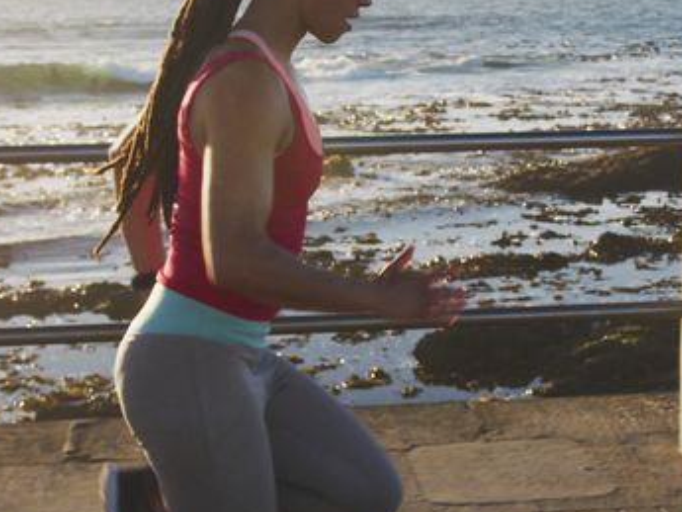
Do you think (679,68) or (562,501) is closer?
(562,501)

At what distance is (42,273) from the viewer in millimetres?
17542

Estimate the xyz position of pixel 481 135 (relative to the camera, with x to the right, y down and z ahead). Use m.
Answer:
(0.45, -0.39, 6.32)

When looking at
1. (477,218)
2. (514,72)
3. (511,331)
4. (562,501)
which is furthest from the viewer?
(514,72)

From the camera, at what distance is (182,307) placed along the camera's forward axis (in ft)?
12.0

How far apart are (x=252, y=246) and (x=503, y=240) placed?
618 inches

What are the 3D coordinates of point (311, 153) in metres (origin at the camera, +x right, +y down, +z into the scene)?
(-0.05, -0.18, 3.58)

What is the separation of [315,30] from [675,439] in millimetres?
3536

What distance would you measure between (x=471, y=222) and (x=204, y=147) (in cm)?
1725

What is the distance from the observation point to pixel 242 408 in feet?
11.9

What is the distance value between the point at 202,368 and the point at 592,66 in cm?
5231

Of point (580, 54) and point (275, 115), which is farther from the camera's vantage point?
point (580, 54)

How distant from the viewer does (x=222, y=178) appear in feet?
11.2

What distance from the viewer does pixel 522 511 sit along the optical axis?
19.5 ft

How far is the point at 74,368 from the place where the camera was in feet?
42.2

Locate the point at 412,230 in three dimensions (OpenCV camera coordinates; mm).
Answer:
(736, -265, 20432)

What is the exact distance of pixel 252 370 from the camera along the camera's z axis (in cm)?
370

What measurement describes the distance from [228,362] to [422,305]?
0.42 metres

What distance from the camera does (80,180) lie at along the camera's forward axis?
24900mm

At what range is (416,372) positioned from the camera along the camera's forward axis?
1206cm

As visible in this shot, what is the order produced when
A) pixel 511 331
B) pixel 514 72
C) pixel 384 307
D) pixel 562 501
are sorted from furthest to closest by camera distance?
pixel 514 72 > pixel 511 331 > pixel 562 501 > pixel 384 307

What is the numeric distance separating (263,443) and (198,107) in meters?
0.63

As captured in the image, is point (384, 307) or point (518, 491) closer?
point (384, 307)
